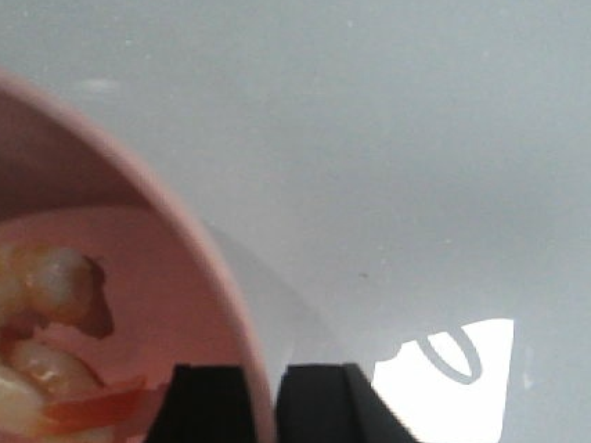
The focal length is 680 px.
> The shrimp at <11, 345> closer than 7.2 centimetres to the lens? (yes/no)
no
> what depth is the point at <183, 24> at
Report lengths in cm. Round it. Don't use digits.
sixteen centimetres
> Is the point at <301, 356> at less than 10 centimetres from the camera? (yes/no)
no
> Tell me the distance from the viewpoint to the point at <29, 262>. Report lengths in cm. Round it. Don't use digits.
sixteen centimetres
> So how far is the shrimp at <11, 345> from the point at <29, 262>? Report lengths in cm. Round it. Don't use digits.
two centimetres
